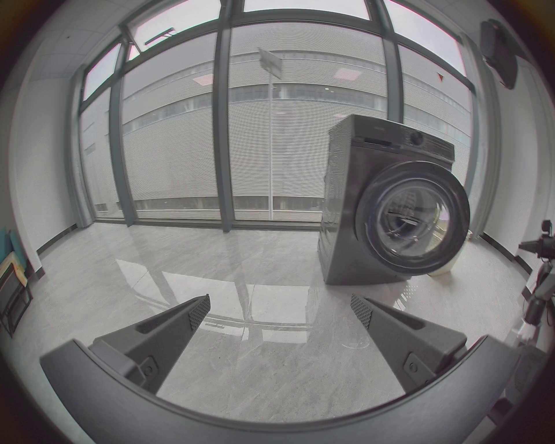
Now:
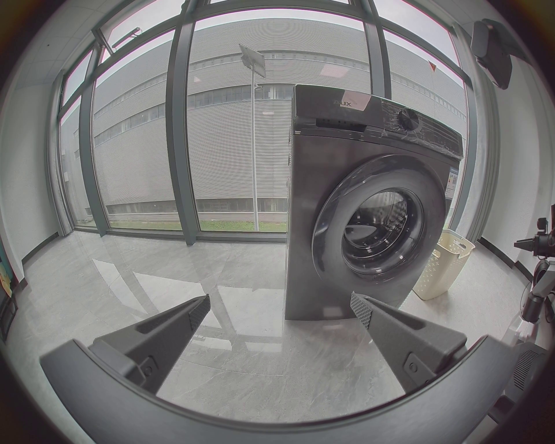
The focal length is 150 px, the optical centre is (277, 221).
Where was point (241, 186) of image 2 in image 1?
[276, 180]
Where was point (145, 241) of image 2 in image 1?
[179, 229]
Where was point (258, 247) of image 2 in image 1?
[290, 234]
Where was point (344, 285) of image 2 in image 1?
[373, 251]
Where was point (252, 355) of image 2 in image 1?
[304, 313]
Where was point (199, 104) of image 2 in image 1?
[240, 106]
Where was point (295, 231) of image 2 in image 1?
[346, 208]
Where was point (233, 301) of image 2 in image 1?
[280, 274]
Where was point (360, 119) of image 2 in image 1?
[389, 139]
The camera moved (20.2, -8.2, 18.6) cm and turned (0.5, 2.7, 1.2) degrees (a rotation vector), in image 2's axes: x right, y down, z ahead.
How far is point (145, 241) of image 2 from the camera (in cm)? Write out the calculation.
In image 1: (179, 229)
Lens distortion: too large to triangulate
Depth ≈ 116.7 cm
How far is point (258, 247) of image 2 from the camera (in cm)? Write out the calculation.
In image 1: (290, 234)
Lens distortion: small
Corrected for the turn = (290, 234) rotated by (-0.5, -2.7, -1.2) degrees = (283, 235)
Parallax in x = 283 - 258 = 25 px
Pixels from centre = 283 - 277 = 6 px
Depth = (focal length · move right - pixels from centre · move ahead) / parallax = (150 · 20.2 - 6 · 18.6) / 25 = (3030 - 111.6) / 25 = 2918.4 / 25 = 116.7 cm
